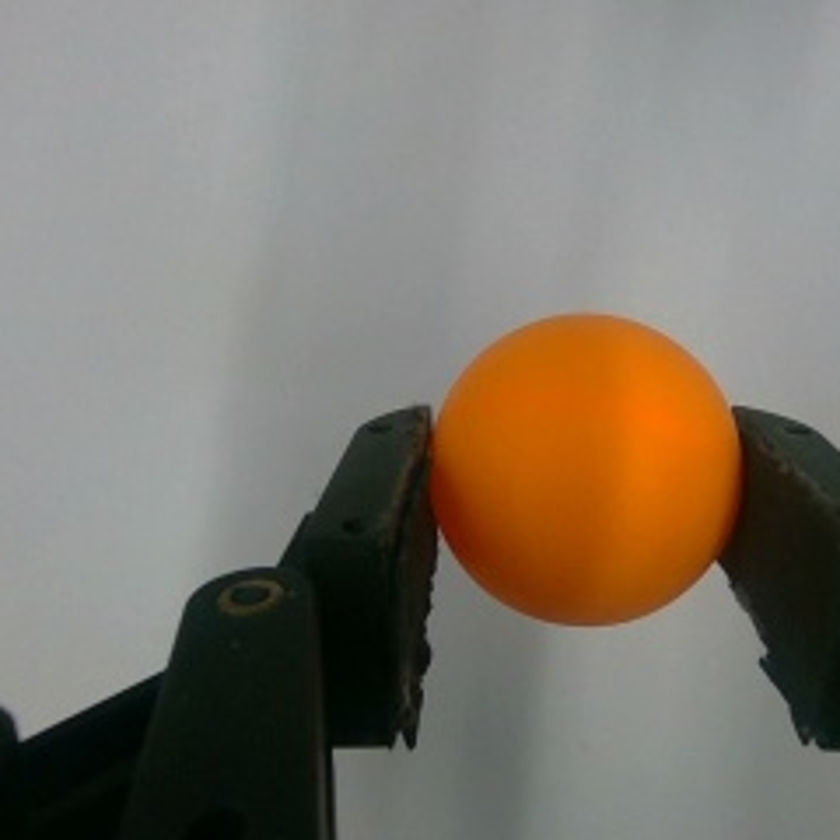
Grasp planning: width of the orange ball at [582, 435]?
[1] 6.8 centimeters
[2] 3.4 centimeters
[2] 3.4 centimeters
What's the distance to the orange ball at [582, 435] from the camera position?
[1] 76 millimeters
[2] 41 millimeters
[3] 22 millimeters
[1] 76 millimeters
